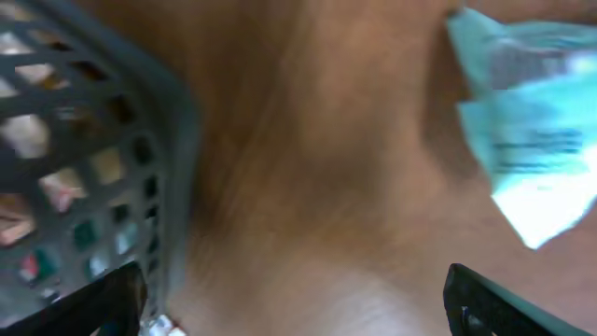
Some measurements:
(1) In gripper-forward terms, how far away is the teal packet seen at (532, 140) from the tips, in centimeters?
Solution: Still 1.0 centimeters.
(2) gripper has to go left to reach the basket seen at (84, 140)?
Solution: yes
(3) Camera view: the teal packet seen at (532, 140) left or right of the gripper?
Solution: Right!
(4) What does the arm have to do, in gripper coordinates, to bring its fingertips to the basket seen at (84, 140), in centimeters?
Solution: The gripper should go 10.4 centimeters left, 2.2 centimeters up and 6.7 centimeters forward.
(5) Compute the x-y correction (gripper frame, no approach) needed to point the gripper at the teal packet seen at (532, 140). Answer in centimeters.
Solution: Move 6.8 centimeters right and 4.2 centimeters up.
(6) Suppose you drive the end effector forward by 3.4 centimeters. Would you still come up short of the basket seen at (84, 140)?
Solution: yes
